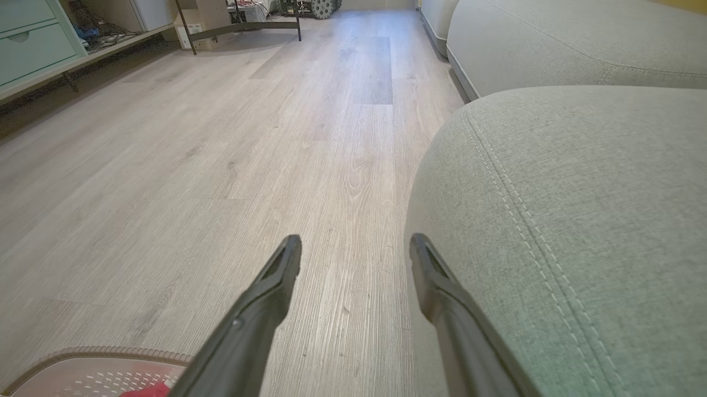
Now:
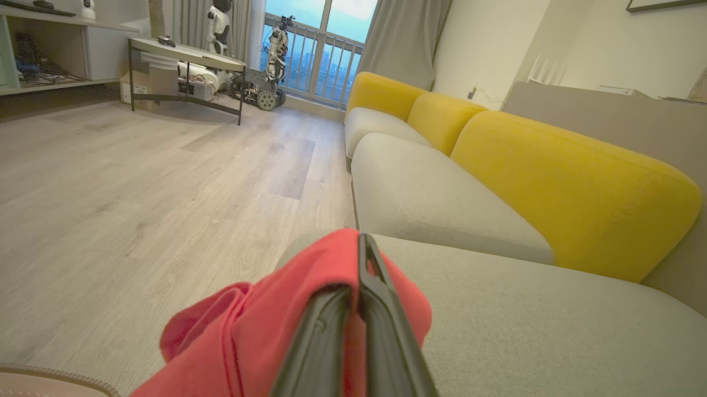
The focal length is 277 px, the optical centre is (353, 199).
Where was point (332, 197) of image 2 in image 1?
[431, 93]
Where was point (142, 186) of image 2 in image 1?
[223, 124]
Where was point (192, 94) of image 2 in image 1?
[245, 20]
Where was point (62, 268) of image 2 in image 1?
[166, 220]
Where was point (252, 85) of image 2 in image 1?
out of view
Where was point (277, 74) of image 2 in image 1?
out of view
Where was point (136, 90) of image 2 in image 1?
[191, 31]
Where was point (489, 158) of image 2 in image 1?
out of view
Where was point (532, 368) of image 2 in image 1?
out of view
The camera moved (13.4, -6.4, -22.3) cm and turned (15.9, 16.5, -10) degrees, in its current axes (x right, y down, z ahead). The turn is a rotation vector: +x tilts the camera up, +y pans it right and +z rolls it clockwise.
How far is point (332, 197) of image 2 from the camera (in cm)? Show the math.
Match in image 1: (431, 93)
Lens distortion: small
Corrected for the turn = (431, 93) rotated by (-15.9, -16.5, 10) degrees = (356, 184)
Parallax in x = 356 - 332 = 24 px
Pixels from centre = 356 - 353 = 3 px
Depth = (focal length × move right - pixels from centre × move ahead) / parallax = (277 × 13.4 - 3 × (-22.3)) / 24 = (3711.8 - (-66.9)) / 24 = 3778.7 / 24 = 157.4 cm
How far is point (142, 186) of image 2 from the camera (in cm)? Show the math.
Match in image 1: (223, 124)
Lens distortion: small
Corrected for the turn = (223, 124) rotated by (-15.9, -16.5, 10) degrees = (130, 164)
Parallax in y = 164 - 186 = -22 px
Pixels from centre = 164 - 199 = -35 px
Depth = (focal length × move down - pixels from centre × move ahead) / parallax = (277 × (-6.4) - (-35) × (-22.3)) / (-22) = (-1772.8 - 780.5) / (-22) = -2553.3 / (-22) = 116.1 cm
